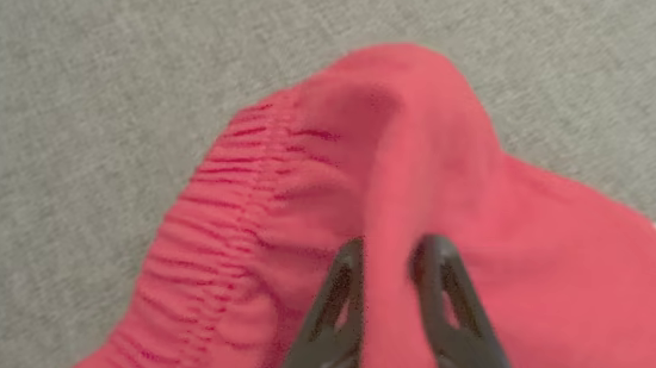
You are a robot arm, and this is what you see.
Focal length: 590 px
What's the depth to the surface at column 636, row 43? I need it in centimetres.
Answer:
~16.8cm
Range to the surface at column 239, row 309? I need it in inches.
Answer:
~4.2in
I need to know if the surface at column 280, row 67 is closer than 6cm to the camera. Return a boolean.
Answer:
false
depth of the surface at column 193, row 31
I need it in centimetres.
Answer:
~15.7cm
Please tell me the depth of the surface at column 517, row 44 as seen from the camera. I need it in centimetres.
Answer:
~16.2cm
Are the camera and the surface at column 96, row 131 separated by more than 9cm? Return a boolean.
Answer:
true
